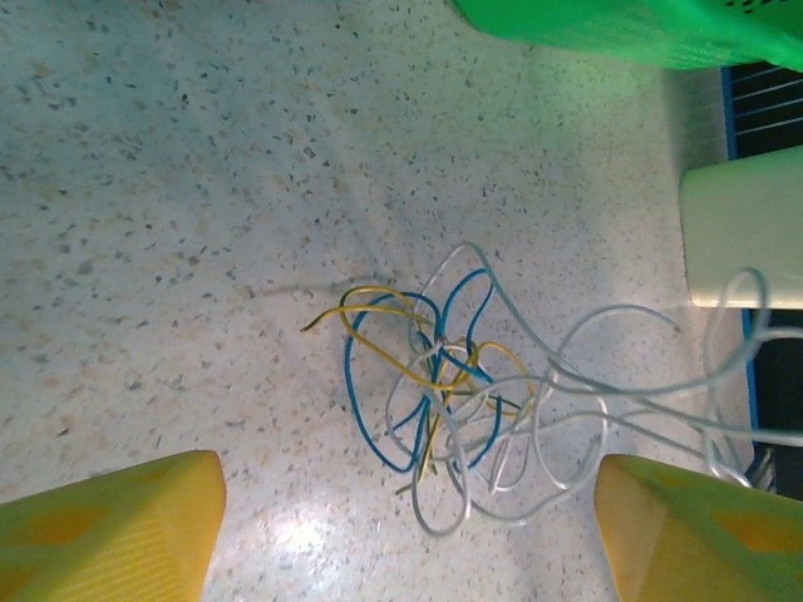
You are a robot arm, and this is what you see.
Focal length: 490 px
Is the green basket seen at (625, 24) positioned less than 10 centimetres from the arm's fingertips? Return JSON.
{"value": false}
